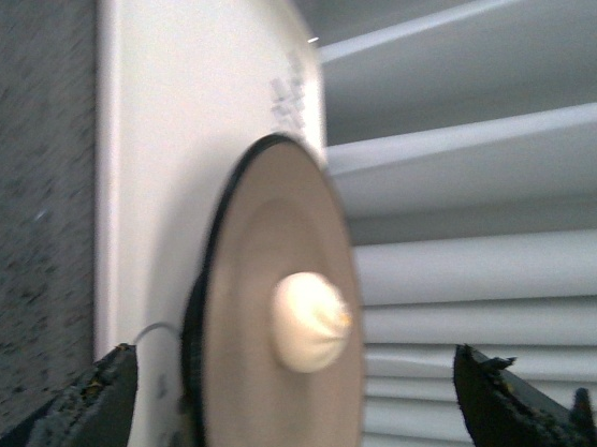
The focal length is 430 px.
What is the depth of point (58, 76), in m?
0.16
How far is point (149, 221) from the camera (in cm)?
19.6
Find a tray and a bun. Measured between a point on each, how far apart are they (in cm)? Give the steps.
Tray: pixel (177, 160), depth ≈ 22.1 cm
Bun: pixel (310, 322), depth ≈ 23.4 cm
Gap in the image plane ≈ 11.1 cm
Depth gap = 23.4 - 22.1 = 1.3 cm
Straight-line distance = √(gap in the image plane² + depth gap²) = √(11.1² + 1.3²) = 11.2 cm
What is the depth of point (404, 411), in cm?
40.4
